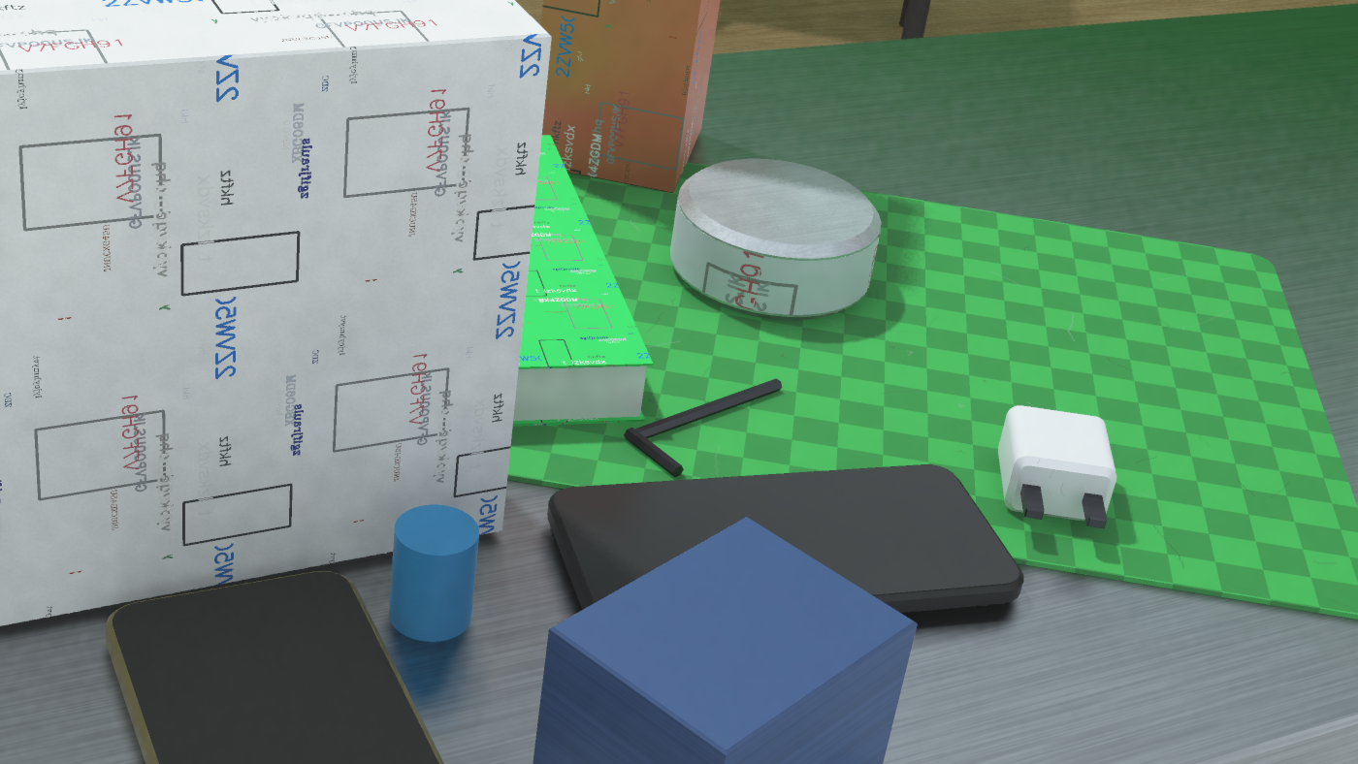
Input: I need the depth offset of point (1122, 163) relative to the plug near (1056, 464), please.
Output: 29.2 cm
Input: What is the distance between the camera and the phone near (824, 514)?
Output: 66.5 cm
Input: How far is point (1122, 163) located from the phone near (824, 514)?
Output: 38.7 cm
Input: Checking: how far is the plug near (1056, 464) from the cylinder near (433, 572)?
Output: 23.0 cm
